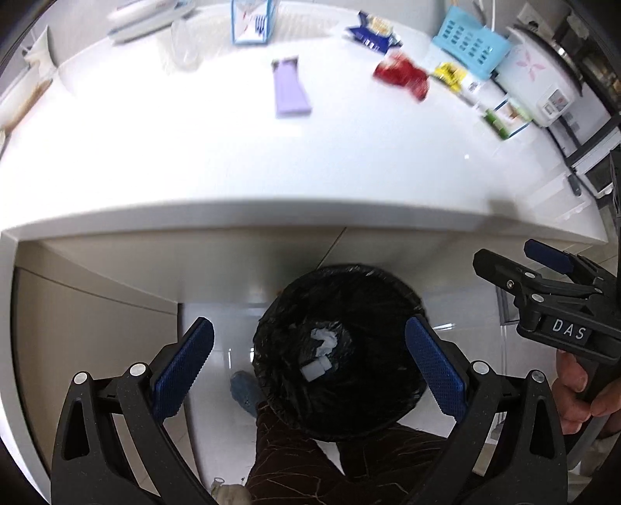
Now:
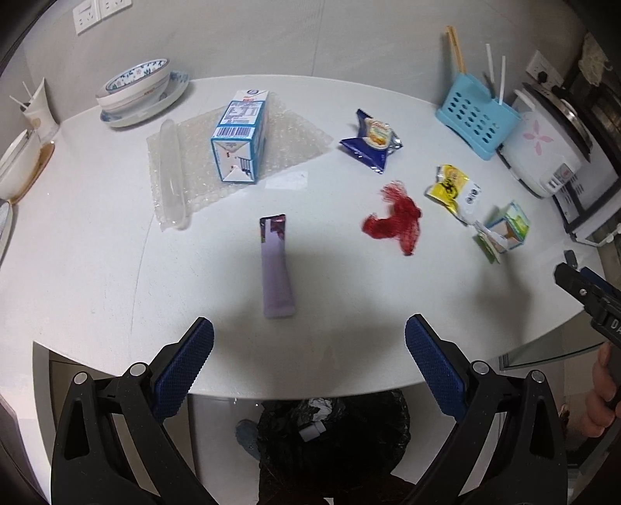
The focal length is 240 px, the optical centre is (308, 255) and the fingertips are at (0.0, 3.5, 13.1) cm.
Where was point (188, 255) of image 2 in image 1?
[199, 91]
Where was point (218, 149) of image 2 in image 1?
[236, 10]
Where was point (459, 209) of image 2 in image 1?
[462, 90]
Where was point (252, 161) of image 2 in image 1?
[267, 20]
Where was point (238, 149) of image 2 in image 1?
[255, 8]
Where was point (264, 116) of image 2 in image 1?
[274, 5]
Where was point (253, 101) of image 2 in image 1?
out of view
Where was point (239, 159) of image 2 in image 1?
[254, 20]
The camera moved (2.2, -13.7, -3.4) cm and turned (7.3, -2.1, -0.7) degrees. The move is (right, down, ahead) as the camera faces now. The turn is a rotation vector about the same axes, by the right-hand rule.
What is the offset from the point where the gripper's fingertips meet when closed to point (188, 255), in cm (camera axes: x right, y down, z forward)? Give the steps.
Same point in image 1: (199, 91)
Lens distortion: too large to triangulate
Depth ≈ 21.7 cm
Right of the camera ≈ -11.9 cm
Down from the camera ≈ 0.0 cm
From the fingertips = (right, down, depth) - fingertips = (-11.9, 0.0, 21.7) - (0.0, 3.5, 13.1) = (-11.9, -3.5, 8.6) cm
Between the fingers? no
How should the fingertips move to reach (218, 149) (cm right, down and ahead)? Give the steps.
Same point in image 1: (236, 10)
Lens distortion: too large to triangulate
Depth ≈ 20.7 cm
Right of the camera ≈ -8.8 cm
Down from the camera ≈ -10.4 cm
From the fingertips = (right, down, depth) - fingertips = (-8.8, -10.4, 20.7) - (0.0, 3.5, 13.1) = (-8.8, -13.9, 7.6) cm
Between the fingers? no
